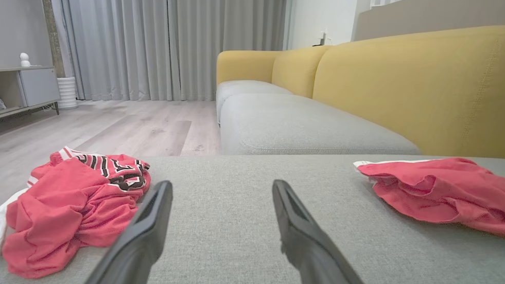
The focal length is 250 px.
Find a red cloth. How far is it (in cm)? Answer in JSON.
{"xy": [74, 211], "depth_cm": 24.7}
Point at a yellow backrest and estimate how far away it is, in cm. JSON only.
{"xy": [449, 86], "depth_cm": 69.0}
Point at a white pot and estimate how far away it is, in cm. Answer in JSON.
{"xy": [65, 82], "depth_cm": 288.4}
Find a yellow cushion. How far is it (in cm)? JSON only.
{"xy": [296, 63], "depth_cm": 198.9}
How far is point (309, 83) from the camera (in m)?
1.736
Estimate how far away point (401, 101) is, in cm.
87.4
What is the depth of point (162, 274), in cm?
23.0
